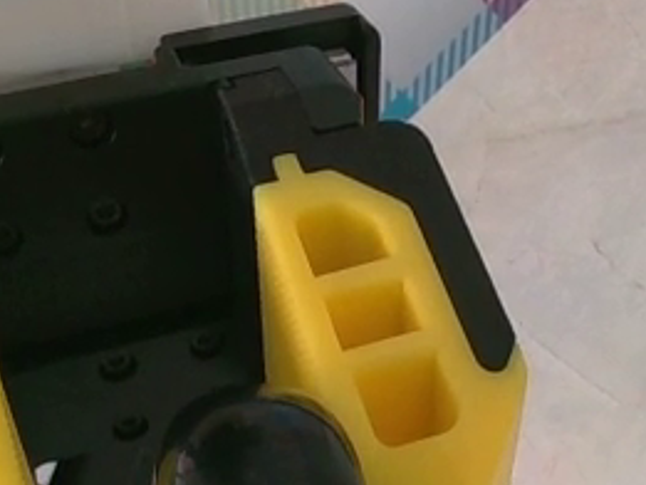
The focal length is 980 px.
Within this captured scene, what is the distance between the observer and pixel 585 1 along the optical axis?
62.5cm

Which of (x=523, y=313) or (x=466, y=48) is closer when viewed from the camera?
(x=523, y=313)

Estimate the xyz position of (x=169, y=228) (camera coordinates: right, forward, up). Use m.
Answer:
(-0.024, 0.149, 0.002)

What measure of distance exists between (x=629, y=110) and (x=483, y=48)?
0.166m

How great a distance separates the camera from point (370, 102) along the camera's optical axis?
0.544 feet

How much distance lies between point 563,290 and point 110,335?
1.225 ft

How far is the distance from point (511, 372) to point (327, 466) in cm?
4.1

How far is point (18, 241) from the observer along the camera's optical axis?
0.142m

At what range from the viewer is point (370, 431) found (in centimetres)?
11.0

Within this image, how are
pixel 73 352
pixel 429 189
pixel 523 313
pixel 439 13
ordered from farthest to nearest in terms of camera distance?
pixel 439 13
pixel 523 313
pixel 73 352
pixel 429 189

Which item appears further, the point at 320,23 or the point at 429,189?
the point at 320,23

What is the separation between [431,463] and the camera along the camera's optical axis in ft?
0.357

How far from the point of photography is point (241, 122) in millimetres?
134

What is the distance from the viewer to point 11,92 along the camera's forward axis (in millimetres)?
136

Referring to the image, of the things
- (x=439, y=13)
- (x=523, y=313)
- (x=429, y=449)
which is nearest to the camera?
(x=429, y=449)

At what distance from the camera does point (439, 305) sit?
0.120 m

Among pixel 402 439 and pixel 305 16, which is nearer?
pixel 402 439

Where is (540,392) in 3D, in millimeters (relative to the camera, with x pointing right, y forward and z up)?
(104, 468, -72)

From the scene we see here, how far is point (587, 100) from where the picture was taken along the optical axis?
1.861 ft

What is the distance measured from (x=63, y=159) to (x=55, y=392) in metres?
0.040

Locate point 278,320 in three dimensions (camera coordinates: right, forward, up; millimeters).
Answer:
(-6, 124, -10)

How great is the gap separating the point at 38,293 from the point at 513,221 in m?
0.434

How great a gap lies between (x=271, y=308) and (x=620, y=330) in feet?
1.173
